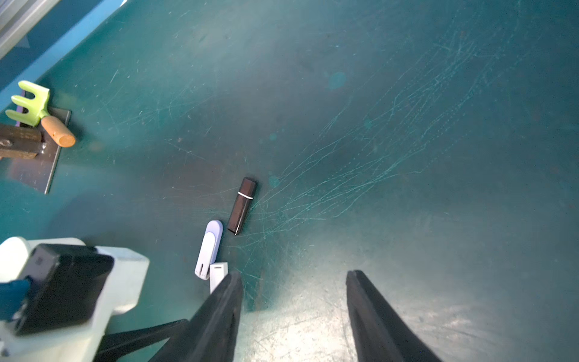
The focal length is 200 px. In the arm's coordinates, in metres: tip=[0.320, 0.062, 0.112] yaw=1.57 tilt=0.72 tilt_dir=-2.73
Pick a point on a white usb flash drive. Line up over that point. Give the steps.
White usb flash drive: pixel (210, 245)
Where the gripper would land: (326, 250)
Error right in the picture ≈ -0.128 m
Error up in the picture ≈ -0.002 m
Picture right, in the arm's axes = (cos(yaw), sin(yaw)) = (cos(1.57), sin(1.57)) = (0.001, 1.000)
Picture up, in the arm's axes = (-sin(yaw), cos(yaw)) = (-1.000, 0.001)
Move = error right × picture right + error up × picture up = -0.128 × (0.001, 1.000) + (-0.002) × (-1.000, 0.001) = (0.002, -0.128) m
Target = tip + move = (0.320, 0.062) + (0.002, -0.128) = (0.322, -0.066) m
Length of the move = √(0.002² + (-0.128)²) = 0.128 m
Lined up before moving (within 0.02 m)? 0.128 ≥ 0.02, so no
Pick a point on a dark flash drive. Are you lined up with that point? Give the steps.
Dark flash drive: pixel (246, 192)
Where the gripper would land: (326, 250)
Error right in the picture ≈ -0.085 m
Error up in the picture ≈ 0.053 m
Picture right, in the arm's axes = (cos(yaw), sin(yaw)) = (cos(1.57), sin(1.57)) = (0.001, 1.000)
Picture up, in the arm's axes = (-sin(yaw), cos(yaw)) = (-1.000, 0.001)
Move = error right × picture right + error up × picture up = -0.085 × (0.001, 1.000) + 0.053 × (-1.000, 0.001) = (-0.053, -0.085) m
Target = tip + move = (0.320, 0.062) + (-0.053, -0.085) = (0.267, -0.023) m
Length of the move = √((-0.053)² + (-0.085)²) = 0.100 m
Lined up (within 0.02 m)? 0.100 ≥ 0.02, so no
